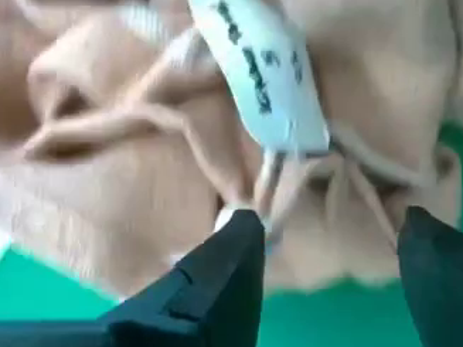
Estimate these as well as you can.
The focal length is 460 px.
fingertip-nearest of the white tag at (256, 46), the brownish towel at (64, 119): The white tag
